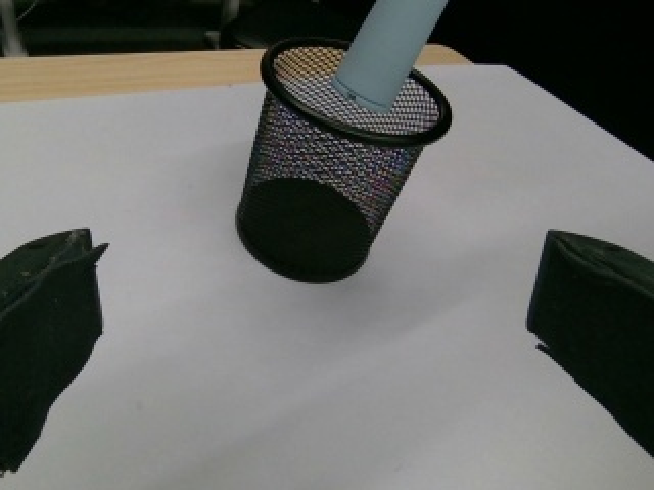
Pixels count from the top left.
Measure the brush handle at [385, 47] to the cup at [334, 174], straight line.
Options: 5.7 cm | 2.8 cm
5.7 cm
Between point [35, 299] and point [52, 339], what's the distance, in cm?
0.8 cm
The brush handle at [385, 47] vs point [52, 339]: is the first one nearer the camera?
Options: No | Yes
No
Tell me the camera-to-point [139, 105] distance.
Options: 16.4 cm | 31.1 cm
31.1 cm
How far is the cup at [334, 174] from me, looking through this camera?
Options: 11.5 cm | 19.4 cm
19.4 cm
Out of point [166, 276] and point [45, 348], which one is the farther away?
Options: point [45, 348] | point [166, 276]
point [166, 276]
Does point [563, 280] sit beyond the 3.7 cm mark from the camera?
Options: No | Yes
Yes
